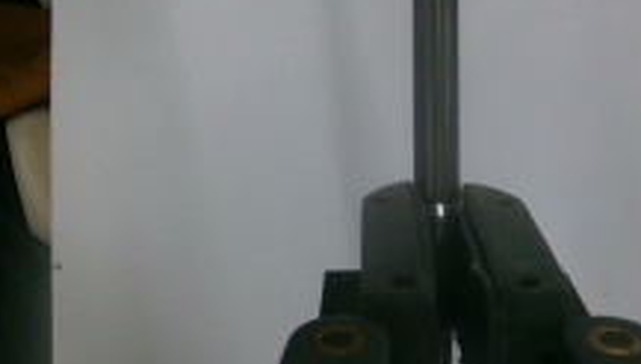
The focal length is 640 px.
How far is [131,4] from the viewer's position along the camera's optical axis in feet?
0.782

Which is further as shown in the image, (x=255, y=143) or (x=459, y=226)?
(x=255, y=143)

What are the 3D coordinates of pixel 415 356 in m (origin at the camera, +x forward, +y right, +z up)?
(0.071, 0.011, -0.020)

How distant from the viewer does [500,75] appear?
0.660ft

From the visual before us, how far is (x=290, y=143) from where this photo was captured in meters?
0.208

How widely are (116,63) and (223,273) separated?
0.087m

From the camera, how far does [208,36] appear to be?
0.747ft

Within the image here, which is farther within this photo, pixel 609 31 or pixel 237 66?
pixel 237 66

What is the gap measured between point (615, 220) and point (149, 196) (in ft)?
0.472

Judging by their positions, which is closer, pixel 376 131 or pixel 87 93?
pixel 376 131

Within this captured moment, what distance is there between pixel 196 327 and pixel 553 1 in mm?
153

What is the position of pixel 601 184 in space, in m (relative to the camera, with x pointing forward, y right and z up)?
(0.183, 0.083, -0.001)

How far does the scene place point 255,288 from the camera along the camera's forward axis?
194mm

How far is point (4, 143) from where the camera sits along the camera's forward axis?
0.333 metres

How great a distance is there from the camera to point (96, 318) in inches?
7.90

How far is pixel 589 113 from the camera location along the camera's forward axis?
0.191 metres

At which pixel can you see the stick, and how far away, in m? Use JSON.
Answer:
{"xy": [435, 22], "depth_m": 0.085}

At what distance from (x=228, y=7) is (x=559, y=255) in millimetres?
140
